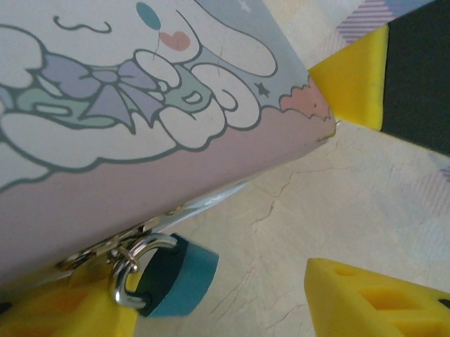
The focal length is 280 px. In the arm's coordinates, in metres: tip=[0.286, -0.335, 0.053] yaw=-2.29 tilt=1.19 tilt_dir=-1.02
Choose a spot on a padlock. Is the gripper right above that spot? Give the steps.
Padlock: at (179, 277)
Going straight down, the gripper lands at: (223, 273)
Gap right in the picture ≈ -0.017 m
Gap up in the picture ≈ -0.004 m
Picture right, in the arm's axes = (cos(yaw), sin(yaw)) = (cos(-2.29), sin(-2.29)) = (-0.659, -0.752)
Picture up, in the arm's axes = (-sin(yaw), cos(yaw)) = (0.752, -0.659)
Move = gap right · picture right + gap up · picture up = -0.017 · (-0.659, -0.752) + (-0.004) · (0.752, -0.659) = (0.008, 0.015) m
New position = tip + move = (0.286, -0.335) + (0.008, 0.015) = (0.294, -0.320) m
Length of the move = √(0.008² + 0.015²) = 0.017 m
Lined up (within 0.02 m)? 0.017 < 0.02, so yes
